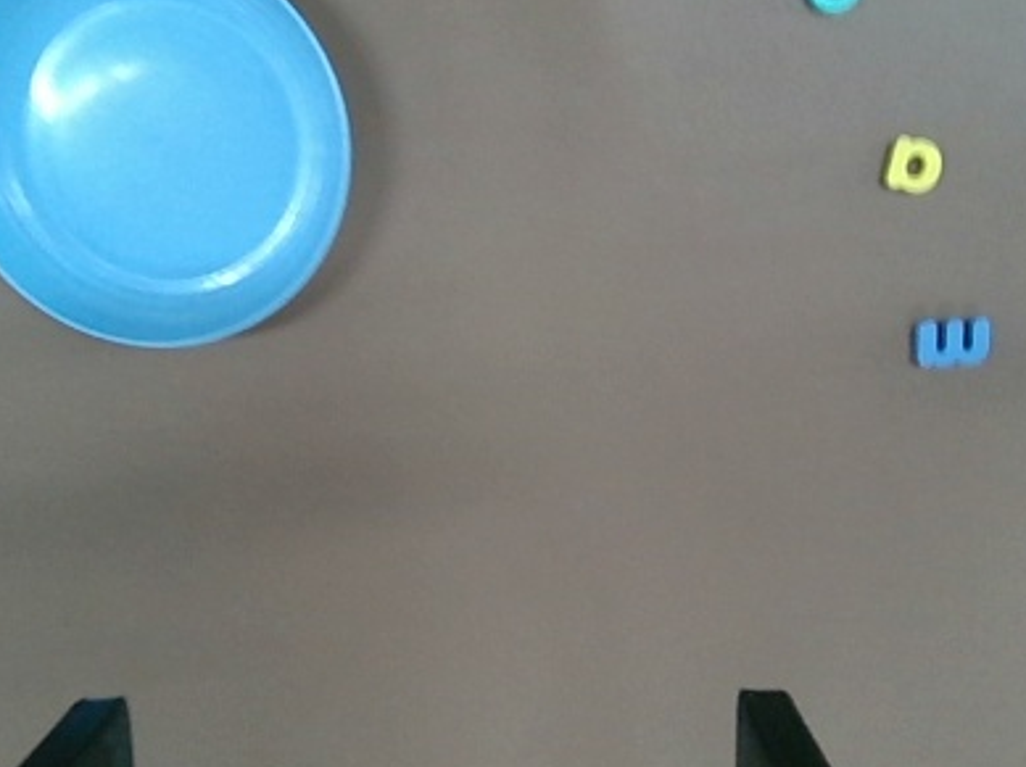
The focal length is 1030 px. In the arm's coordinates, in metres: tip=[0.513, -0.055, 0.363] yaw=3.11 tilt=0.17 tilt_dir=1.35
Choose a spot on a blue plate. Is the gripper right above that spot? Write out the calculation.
Blue plate: pixel (141, 104)
Spot straight below the gripper: (505, 269)
Error right in the picture ≈ -0.177 m
Error up in the picture ≈ 0.087 m
Picture right, in the arm's axes = (cos(yaw), sin(yaw)) = (cos(3.11), sin(3.11)) = (-1.000, 0.032)
Picture up, in the arm's axes = (-sin(yaw), cos(yaw)) = (-0.032, -1.000)
Move = error right × picture right + error up × picture up = -0.177 × (-1.000, 0.032) + 0.087 × (-0.032, -1.000) = (0.174, -0.093) m
Target = tip + move = (0.513, -0.055) + (0.174, -0.093) = (0.687, -0.148) m
Length of the move = √(0.174² + (-0.093)²) = 0.197 m
Lined up (within 0.02 m)? 0.197 ≥ 0.02, so no
